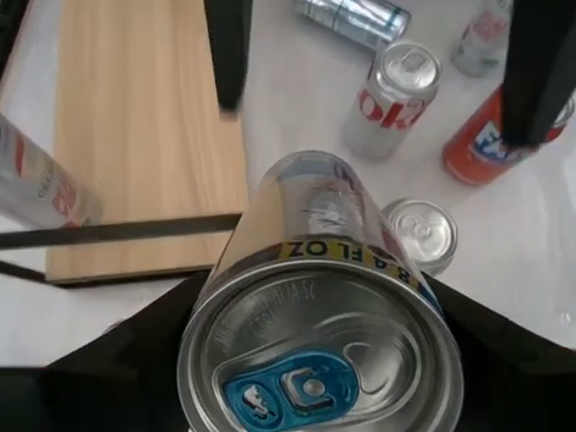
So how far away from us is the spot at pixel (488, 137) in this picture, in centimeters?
36.8 cm.
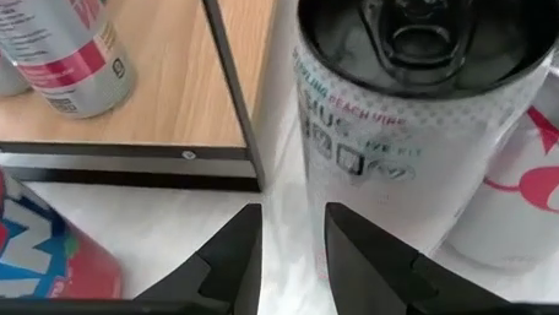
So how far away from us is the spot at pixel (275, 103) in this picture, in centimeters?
28.1 cm.
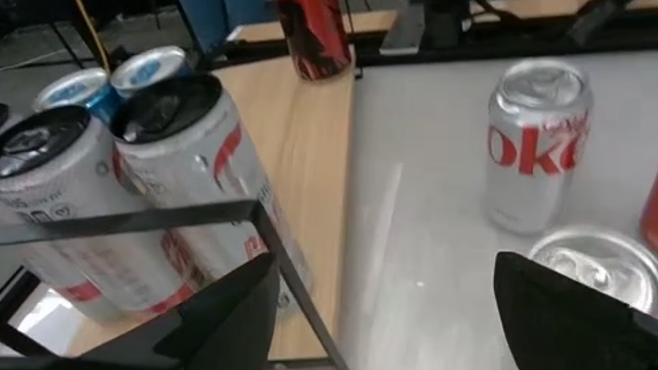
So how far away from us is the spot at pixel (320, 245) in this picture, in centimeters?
32.3 cm.
